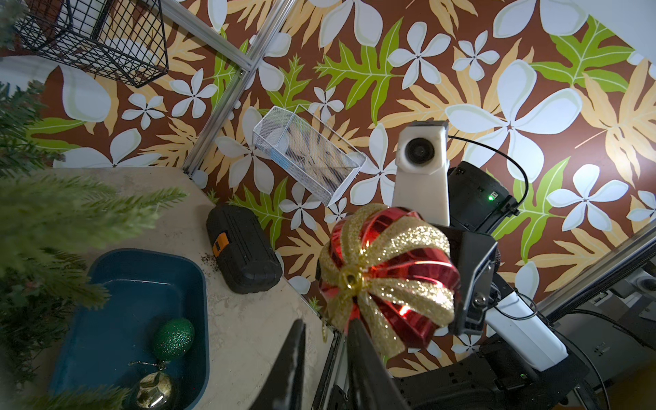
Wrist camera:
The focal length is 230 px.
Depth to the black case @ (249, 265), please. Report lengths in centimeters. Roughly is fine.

It's roughly 55 centimeters from the lens.

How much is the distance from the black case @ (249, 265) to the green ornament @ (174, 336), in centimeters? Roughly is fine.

The distance is about 21 centimeters.

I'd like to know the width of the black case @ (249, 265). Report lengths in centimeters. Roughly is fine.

roughly 14 centimeters

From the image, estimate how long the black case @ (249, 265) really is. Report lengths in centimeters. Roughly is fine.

It's 25 centimeters long.

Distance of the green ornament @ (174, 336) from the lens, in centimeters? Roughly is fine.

Around 36 centimeters.

